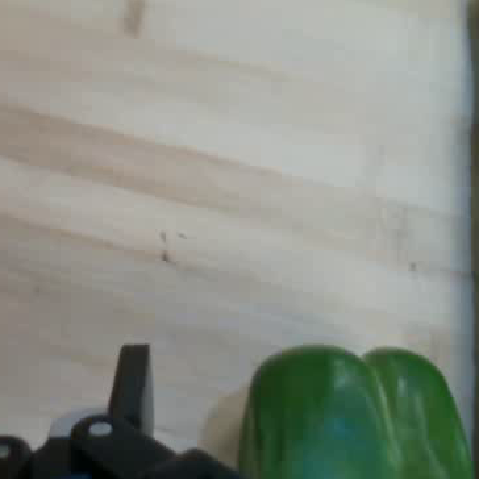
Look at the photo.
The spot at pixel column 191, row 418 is 0 mm above the tabletop.
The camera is 277 mm above the tabletop.
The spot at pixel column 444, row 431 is 46 mm above the tabletop.
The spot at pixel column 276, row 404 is 48 mm above the tabletop.
